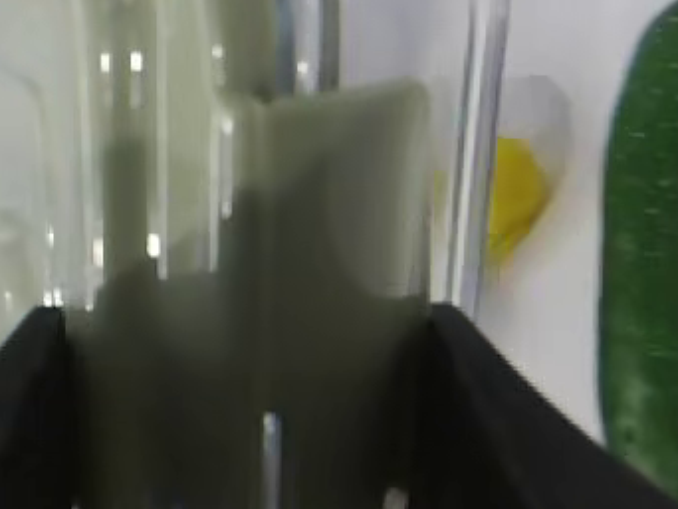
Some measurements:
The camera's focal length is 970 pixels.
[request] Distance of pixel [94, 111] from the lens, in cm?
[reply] 8.8 cm.
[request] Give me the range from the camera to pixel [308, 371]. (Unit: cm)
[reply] 9.0 cm.
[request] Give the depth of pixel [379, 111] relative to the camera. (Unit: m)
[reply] 0.086 m.
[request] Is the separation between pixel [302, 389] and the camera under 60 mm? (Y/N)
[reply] N.
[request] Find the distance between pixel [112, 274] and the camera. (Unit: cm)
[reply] 9.1 cm.
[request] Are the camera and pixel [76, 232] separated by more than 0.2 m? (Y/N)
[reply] N.
